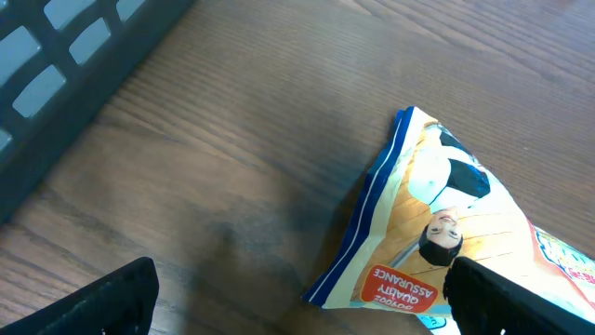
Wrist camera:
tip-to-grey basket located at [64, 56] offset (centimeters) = 11.7 to the left, 5.7 up, 8.8 forward
